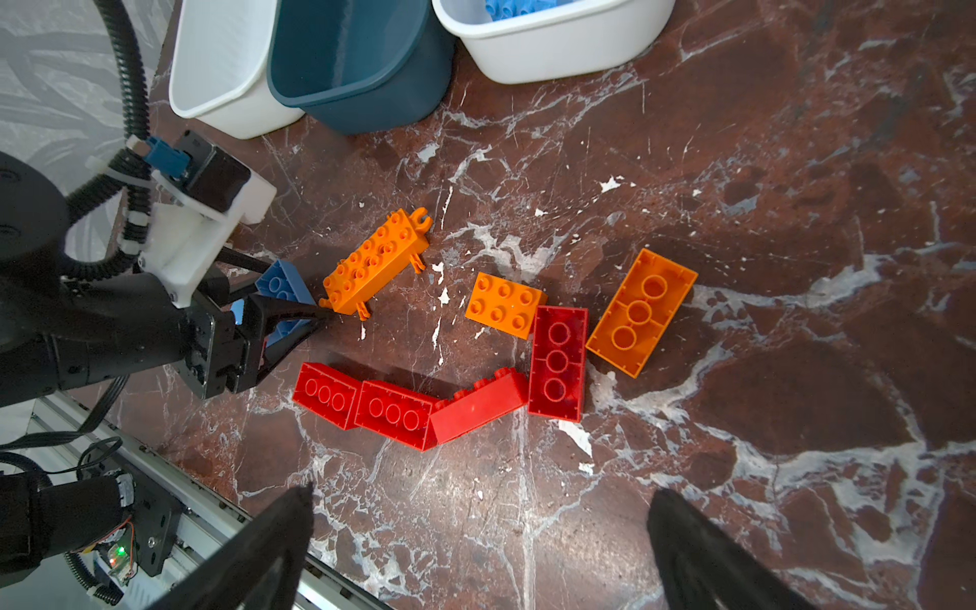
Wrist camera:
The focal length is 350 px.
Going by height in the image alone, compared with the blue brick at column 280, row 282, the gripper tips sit lower.
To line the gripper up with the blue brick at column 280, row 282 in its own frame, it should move 168 mm to the left and 32 mm down.
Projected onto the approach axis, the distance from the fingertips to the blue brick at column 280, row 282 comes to 222 mm.
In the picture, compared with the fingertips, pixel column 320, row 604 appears lower.
